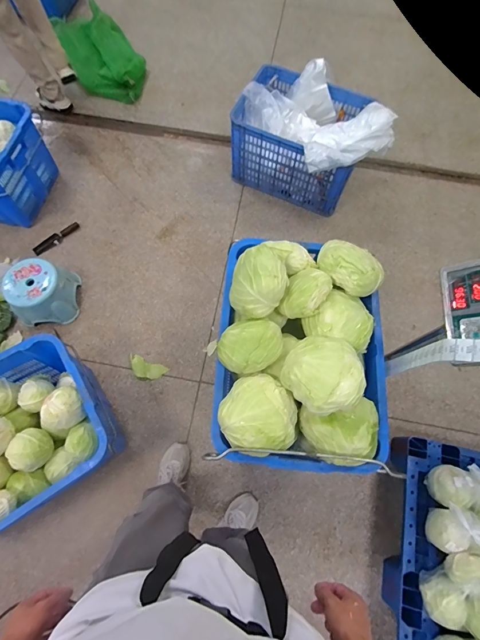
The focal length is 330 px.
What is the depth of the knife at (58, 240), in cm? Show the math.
Opposite edges: (33, 252), (79, 225)
Actual size parallel to the image plane ≈ 26.5 cm
Size in the image = √((79 - 33)² + (252 - 225)²) = 53 px
Depth = focal length × actual size / size in the image = 330 × 26.5 / 53 = 165.0 cm
